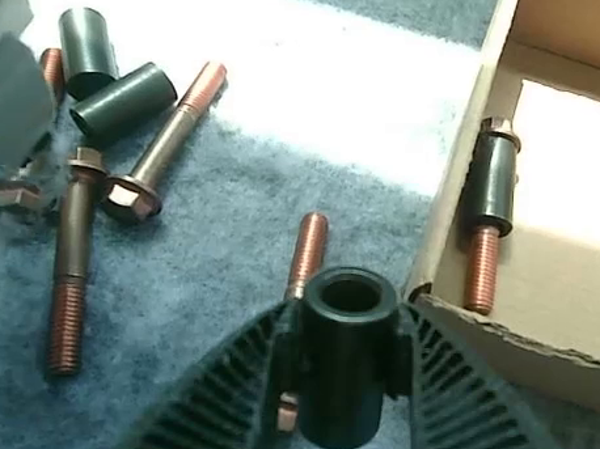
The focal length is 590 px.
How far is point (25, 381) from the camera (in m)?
0.17
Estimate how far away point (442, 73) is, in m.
0.25
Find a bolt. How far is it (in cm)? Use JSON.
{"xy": [89, 173], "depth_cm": 19.7}
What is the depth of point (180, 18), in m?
0.25
